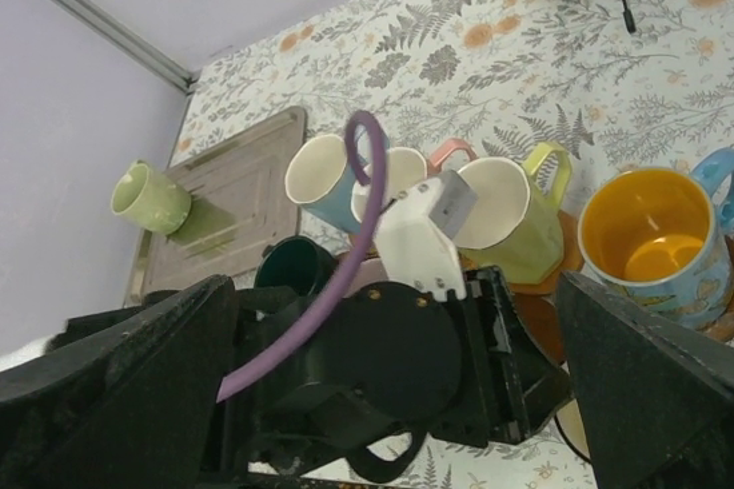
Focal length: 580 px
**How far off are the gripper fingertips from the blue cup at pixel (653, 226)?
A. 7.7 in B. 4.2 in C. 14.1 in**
C

